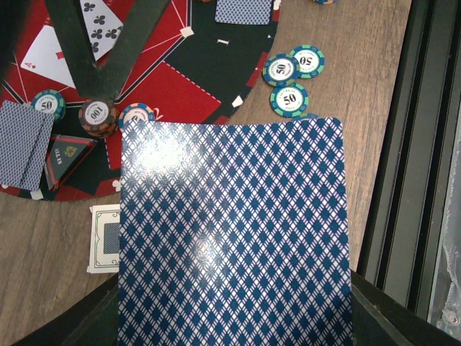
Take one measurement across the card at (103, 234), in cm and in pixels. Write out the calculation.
True size: about 6.3 cm
Endpoints: (102, 272), (105, 205)
Size in the image = sqrt((105 - 102)^2 + (272 - 205)^2) = 67 px
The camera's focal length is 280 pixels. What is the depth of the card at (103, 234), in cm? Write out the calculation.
Depth = focal length * true size / size in the image = 280 * 6.3 / 67 = 26.3 cm
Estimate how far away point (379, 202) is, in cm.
27.1
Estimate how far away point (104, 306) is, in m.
0.06
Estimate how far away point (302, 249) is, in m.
0.07
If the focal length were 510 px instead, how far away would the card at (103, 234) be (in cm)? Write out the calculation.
Depth = focal length * true size / size in the image = 510 * 6.3 / 67 = 48.0 cm
